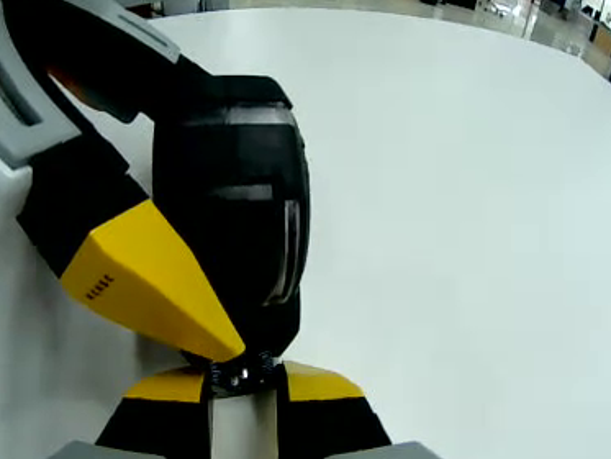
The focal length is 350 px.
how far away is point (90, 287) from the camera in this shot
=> Estimated at 66 millimeters.
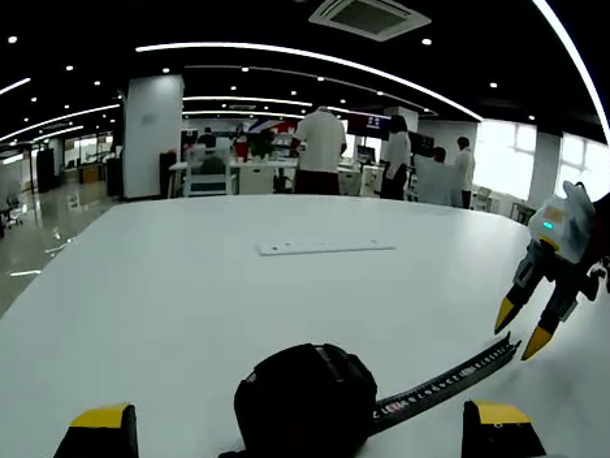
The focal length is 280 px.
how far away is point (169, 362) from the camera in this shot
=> Estimated at 212 millimeters.
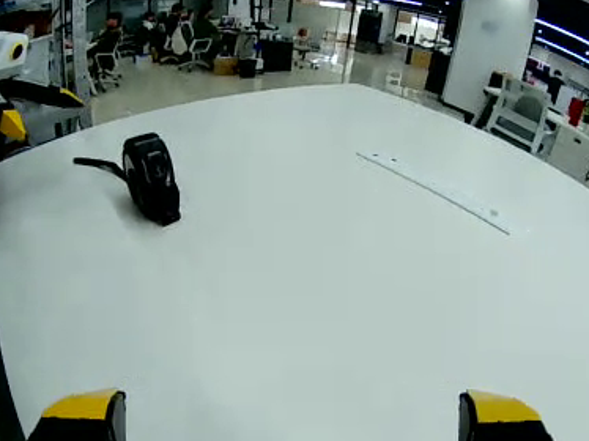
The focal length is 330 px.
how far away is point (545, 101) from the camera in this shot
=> Estimated at 2034 millimeters.
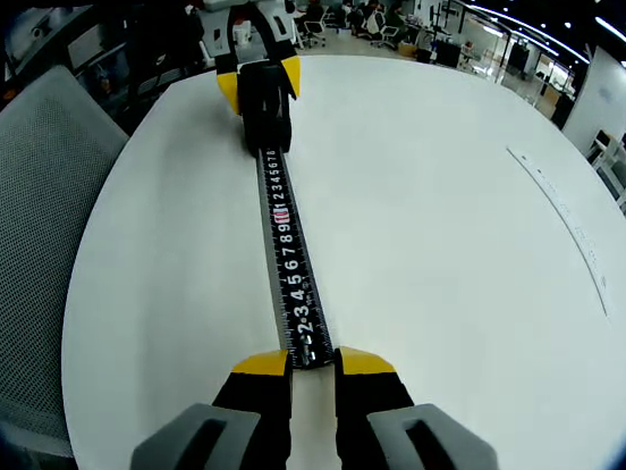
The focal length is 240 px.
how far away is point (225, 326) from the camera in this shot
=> Estimated at 136 millimeters.
